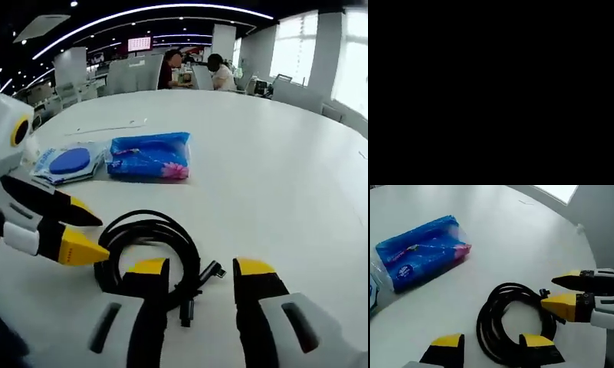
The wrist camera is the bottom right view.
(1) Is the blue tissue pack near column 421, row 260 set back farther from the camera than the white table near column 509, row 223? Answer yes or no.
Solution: No.
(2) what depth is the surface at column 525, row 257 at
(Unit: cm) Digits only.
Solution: 24.4
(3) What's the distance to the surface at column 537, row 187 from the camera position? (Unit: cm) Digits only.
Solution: 147.9
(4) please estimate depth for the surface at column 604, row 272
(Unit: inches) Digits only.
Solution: 5.2
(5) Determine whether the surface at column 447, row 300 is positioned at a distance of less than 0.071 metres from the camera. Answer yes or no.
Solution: No.
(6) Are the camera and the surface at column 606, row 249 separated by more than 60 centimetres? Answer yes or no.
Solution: Yes.
